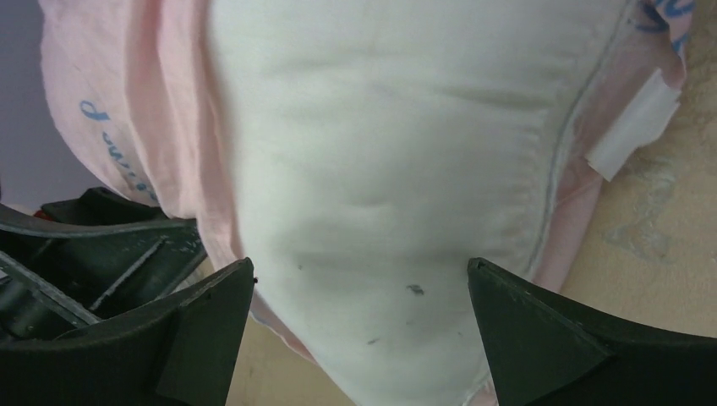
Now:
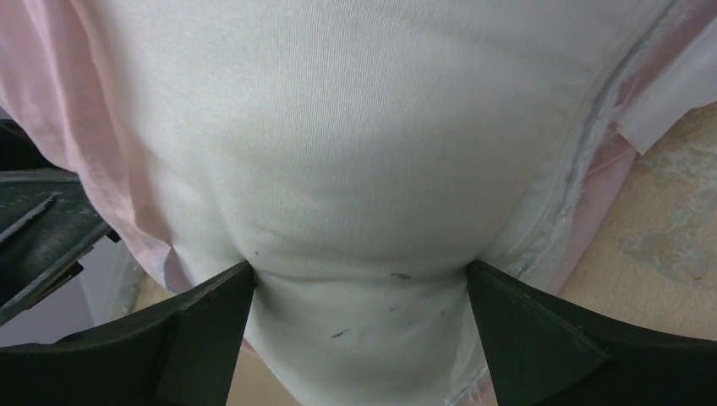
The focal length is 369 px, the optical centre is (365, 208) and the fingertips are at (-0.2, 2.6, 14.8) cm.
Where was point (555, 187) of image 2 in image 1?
[537, 196]
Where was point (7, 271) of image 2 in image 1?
[127, 300]
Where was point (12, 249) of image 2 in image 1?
[132, 282]
